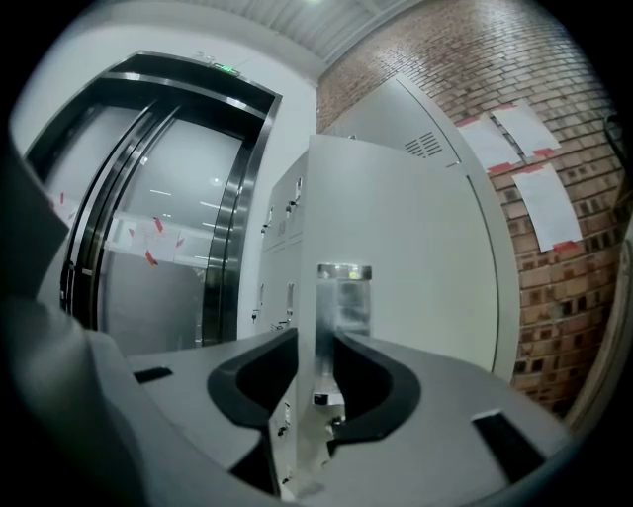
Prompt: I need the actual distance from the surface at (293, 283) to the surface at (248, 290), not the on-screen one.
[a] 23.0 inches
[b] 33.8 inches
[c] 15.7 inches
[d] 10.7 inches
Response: c

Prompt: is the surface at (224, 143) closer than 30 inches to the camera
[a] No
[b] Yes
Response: a

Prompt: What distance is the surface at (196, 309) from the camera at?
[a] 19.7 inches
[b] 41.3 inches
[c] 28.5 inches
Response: c

